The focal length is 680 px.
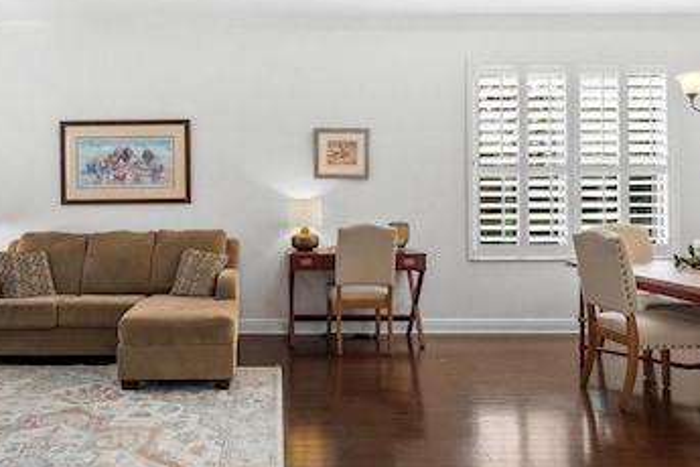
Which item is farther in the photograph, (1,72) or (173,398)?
(1,72)

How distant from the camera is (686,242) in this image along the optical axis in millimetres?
6484

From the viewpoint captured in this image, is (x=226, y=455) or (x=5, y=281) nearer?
(x=226, y=455)

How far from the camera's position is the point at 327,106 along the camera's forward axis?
246 inches

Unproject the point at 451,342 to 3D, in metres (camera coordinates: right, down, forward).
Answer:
(0.86, 0.92, 6.01)

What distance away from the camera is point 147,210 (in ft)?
20.3

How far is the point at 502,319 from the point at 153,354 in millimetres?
3348

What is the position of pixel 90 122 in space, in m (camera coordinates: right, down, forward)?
(-2.39, -1.02, 6.09)

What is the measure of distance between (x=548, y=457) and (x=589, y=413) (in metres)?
0.82

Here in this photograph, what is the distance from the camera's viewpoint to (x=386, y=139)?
6293 millimetres

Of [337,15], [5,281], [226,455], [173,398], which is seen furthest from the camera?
[337,15]

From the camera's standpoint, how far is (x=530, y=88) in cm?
633

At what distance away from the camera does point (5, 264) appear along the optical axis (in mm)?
5184

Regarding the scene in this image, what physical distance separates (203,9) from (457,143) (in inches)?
101

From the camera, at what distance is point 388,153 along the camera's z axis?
20.7ft

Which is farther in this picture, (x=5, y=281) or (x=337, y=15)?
(x=337, y=15)

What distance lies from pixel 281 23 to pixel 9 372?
3.69m

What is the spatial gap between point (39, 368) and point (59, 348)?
19 cm

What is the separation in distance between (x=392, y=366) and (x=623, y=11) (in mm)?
3793

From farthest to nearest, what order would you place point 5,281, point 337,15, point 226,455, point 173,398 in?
point 337,15 → point 5,281 → point 173,398 → point 226,455

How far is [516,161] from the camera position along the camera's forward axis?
634 cm

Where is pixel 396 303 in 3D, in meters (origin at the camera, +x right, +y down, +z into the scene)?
(0.41, 0.62, 6.30)

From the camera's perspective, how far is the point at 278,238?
20.6 feet
